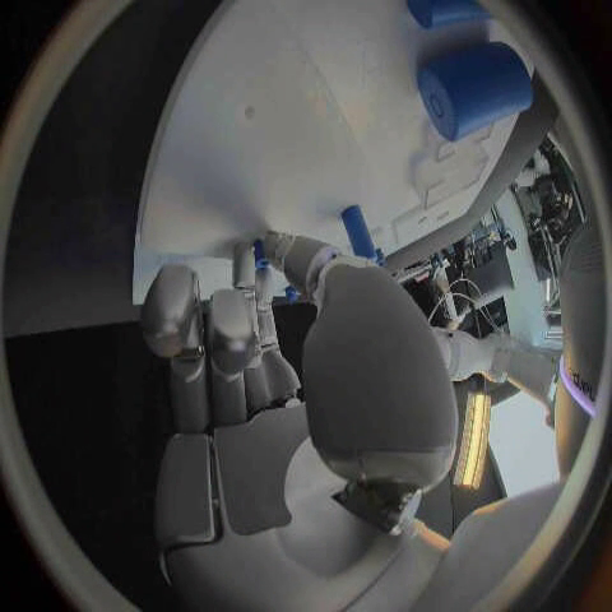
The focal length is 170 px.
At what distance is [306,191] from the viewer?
0.098 m

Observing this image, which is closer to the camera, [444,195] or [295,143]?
[295,143]

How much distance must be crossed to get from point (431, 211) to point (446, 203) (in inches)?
1.14

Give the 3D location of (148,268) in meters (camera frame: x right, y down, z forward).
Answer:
(-0.114, -0.022, 0.098)

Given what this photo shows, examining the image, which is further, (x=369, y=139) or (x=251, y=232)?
(x=251, y=232)

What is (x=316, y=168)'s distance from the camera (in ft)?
0.281

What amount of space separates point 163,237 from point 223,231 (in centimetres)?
3.8

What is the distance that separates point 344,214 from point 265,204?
0.194ft

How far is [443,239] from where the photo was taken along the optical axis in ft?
1.226

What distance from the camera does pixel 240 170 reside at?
6.9 cm

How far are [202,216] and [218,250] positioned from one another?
0.107ft

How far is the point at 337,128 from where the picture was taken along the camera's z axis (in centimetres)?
6.7

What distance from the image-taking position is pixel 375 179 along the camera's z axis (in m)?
0.109

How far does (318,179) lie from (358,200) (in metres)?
0.051

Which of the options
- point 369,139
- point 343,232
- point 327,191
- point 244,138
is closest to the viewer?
point 244,138

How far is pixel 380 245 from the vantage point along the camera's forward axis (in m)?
0.244

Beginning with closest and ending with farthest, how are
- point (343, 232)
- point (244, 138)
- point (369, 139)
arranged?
point (244, 138) < point (369, 139) < point (343, 232)

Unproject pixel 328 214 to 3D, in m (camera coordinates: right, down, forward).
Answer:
(0.022, -0.057, 0.127)

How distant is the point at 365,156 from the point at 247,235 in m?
0.088

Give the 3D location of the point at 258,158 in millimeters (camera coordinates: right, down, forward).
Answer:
(-20, -54, 67)

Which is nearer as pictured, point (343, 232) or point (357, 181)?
point (357, 181)

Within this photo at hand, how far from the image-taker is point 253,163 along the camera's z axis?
6.8 centimetres

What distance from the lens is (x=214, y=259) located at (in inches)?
5.17
